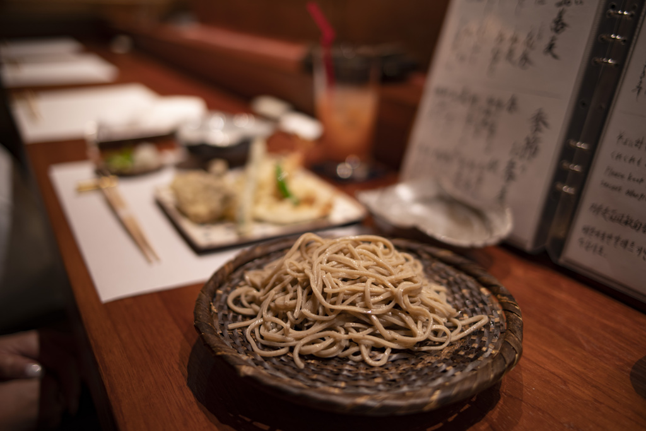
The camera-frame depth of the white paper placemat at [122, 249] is 52.4 centimeters.
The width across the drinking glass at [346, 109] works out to 7.2 centimeters.
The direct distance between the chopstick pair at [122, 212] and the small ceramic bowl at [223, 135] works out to 21.6 centimeters.
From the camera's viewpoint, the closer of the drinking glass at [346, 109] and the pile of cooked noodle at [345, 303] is the pile of cooked noodle.
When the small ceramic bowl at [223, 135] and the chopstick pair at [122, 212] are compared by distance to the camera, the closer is the chopstick pair.
